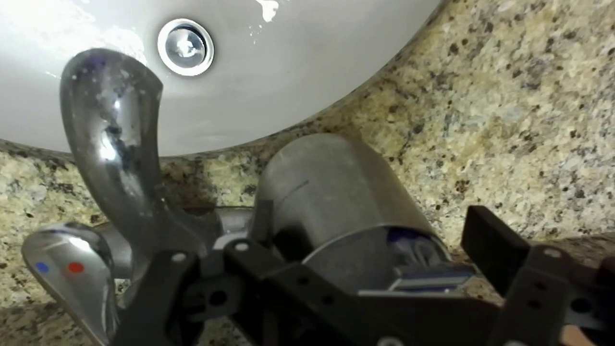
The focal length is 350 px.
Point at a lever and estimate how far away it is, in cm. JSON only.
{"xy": [65, 250], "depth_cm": 10.9}
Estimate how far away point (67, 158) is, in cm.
23.3
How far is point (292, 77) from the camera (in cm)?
35.6
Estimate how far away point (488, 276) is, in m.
0.140
